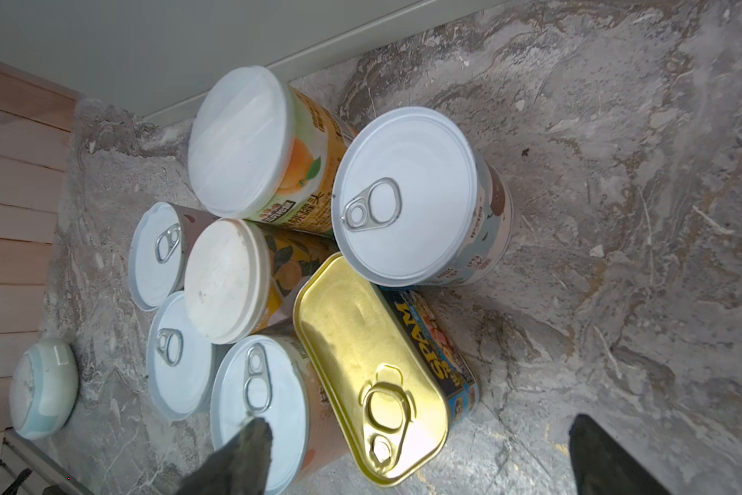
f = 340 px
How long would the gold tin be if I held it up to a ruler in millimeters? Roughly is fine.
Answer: 102
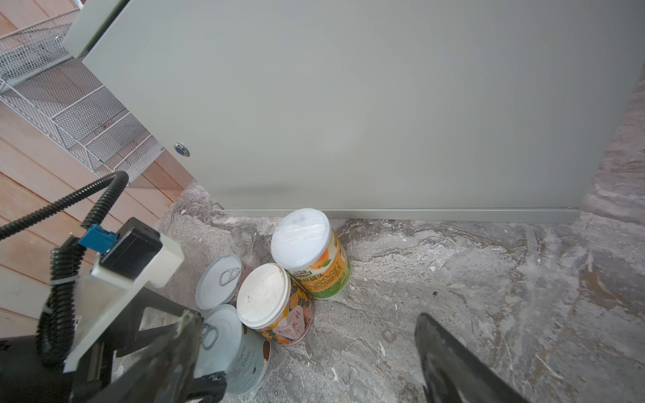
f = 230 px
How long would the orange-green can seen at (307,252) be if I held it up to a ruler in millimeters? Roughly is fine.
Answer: 109
